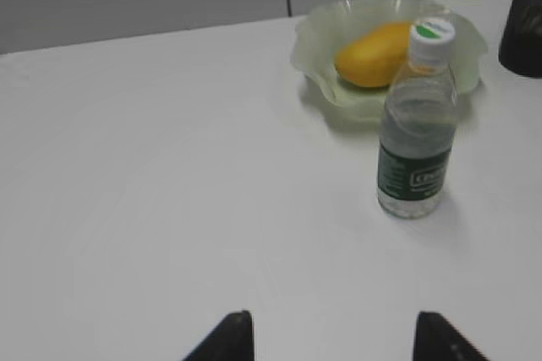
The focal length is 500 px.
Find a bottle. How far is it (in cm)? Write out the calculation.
Location: (420, 116)
Edges: (384, 110), (455, 124)
Apparent size = √((455 - 384)² + (124 - 110)²) = 72 px
Actual size ≈ 5.4 cm
Distance from the camera = focal length · actual size / apparent size = 500 · 5.4 / 72 = 37.5 cm
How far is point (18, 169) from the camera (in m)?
0.495
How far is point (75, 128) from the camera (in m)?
0.533
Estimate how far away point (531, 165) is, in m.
0.481
